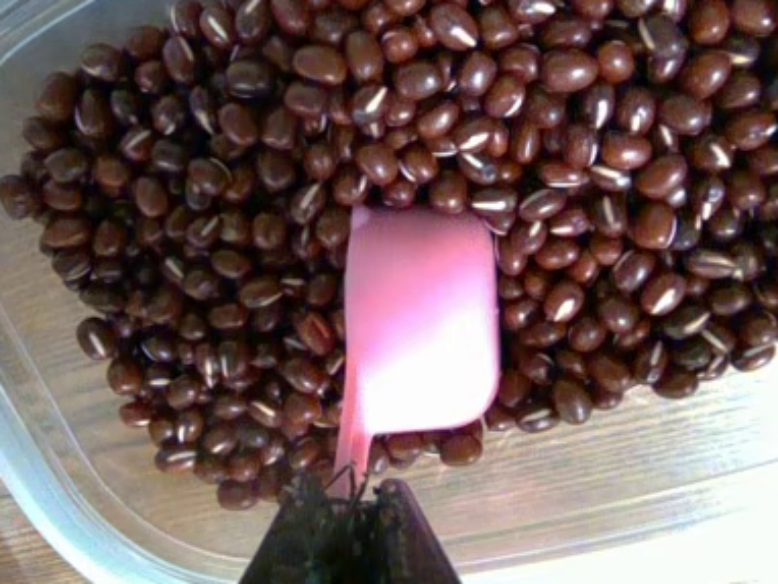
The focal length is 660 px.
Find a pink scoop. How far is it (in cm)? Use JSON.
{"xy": [420, 259], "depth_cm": 10.7}
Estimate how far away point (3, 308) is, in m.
0.196
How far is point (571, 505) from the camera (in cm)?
17.8
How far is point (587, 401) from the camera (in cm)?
11.4
